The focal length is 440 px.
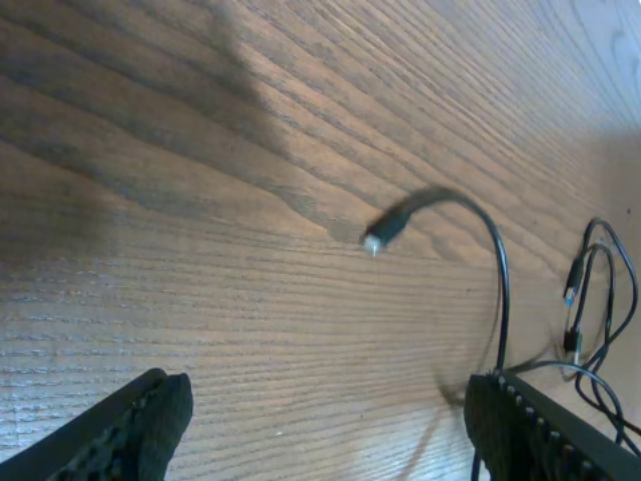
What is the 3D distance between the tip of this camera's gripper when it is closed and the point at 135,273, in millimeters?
78

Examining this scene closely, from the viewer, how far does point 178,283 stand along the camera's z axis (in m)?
0.149

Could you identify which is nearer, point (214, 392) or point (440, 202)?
point (214, 392)

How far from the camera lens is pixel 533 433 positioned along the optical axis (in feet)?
0.239

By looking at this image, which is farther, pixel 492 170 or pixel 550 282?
pixel 550 282

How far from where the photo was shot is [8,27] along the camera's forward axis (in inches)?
4.45

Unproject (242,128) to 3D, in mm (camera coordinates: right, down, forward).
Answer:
(-29, -41, 161)

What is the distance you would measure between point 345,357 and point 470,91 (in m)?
0.179

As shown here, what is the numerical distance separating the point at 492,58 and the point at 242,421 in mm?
263

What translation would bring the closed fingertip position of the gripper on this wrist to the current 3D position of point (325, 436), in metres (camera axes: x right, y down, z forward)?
(0.001, 0.057, 0.105)

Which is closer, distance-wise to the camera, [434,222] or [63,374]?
[63,374]

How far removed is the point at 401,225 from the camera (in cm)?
22.7

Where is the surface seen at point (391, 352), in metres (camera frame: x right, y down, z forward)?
(0.038, 0.059, 0.230)

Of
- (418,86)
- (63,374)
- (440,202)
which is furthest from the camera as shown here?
(440,202)

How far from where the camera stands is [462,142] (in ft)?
0.866

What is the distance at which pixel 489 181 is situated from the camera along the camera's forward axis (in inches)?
11.38

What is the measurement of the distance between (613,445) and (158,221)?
5.13 inches

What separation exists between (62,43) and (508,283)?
0.960ft

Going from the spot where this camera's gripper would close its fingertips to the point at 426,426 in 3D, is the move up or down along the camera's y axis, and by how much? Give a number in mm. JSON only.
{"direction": "down", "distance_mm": 78}

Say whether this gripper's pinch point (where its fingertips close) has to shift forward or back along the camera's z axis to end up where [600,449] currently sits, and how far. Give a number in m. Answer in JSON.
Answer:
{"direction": "back", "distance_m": 0.035}

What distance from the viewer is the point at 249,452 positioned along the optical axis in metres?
0.172

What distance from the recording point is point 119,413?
0.073 m

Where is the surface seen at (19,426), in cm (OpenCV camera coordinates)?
(-8.3, 5.1, 12.0)

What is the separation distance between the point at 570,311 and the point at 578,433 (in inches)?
16.07

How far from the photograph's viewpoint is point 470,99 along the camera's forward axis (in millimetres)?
267

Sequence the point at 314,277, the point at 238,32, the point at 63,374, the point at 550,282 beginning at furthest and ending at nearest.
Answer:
the point at 550,282, the point at 314,277, the point at 238,32, the point at 63,374

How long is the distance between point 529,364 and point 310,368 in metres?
0.246
